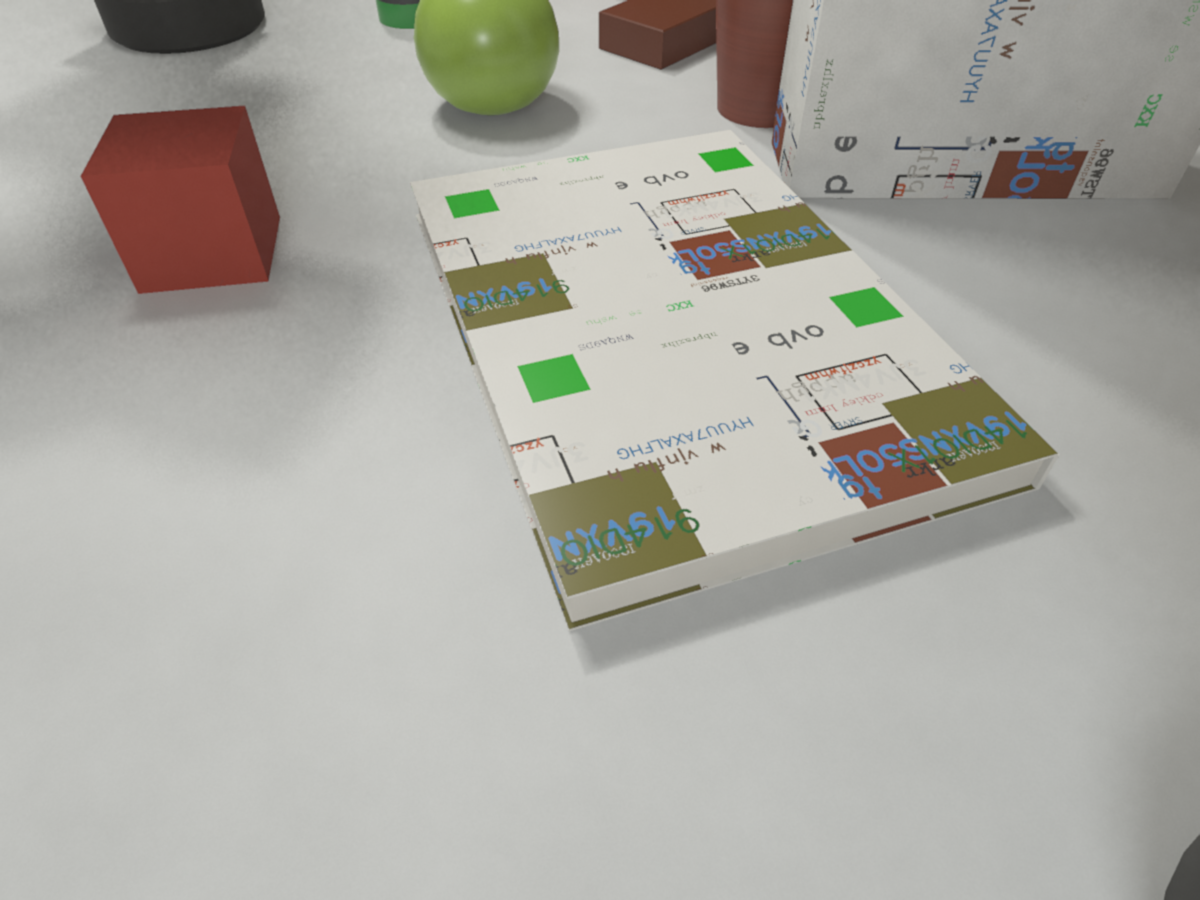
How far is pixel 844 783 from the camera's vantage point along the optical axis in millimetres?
201

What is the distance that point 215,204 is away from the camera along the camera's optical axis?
12.57 inches

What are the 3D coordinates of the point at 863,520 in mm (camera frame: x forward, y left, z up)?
(247, -79, -21)

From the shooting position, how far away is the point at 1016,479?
0.261 meters

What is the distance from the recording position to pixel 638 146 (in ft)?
1.296

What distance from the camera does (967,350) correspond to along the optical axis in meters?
0.316

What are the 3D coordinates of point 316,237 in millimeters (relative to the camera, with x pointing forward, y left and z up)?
(371, 128, 96)

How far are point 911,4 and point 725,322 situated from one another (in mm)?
159

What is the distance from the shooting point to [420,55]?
0.426 meters

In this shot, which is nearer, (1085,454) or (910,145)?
(1085,454)

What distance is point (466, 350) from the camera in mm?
314

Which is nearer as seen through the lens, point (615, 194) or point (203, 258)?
point (203, 258)

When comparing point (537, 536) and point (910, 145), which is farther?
point (910, 145)

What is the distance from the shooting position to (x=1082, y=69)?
0.350 metres

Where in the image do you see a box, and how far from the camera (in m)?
[658, 30], 0.486 m

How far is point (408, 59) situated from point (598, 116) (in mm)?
144

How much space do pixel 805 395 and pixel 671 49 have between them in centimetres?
31.9

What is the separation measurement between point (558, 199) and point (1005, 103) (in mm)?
201
